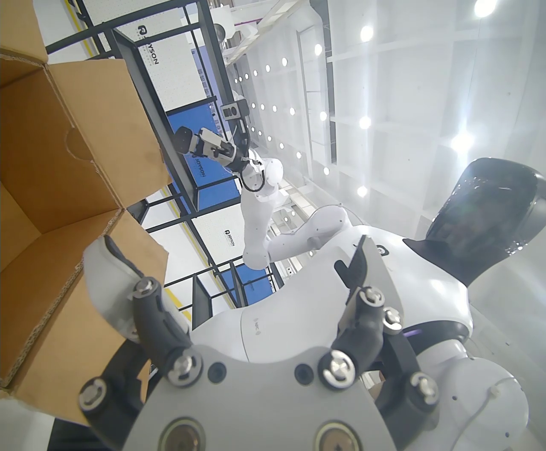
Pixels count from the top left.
Q1. please estimate depth for the spot at pixel <359, 18>
(in meters) Round it. Digits only.
A1. 3.2

Q2. Work out whether the spot at pixel <180, 67> or the spot at pixel <79, 210> is the more distant one.
A2. spot at pixel <180, 67>

Q3. Depth of the spot at pixel <358, 75> from the viewer in meters? Round it. Digits only.
A3. 3.8

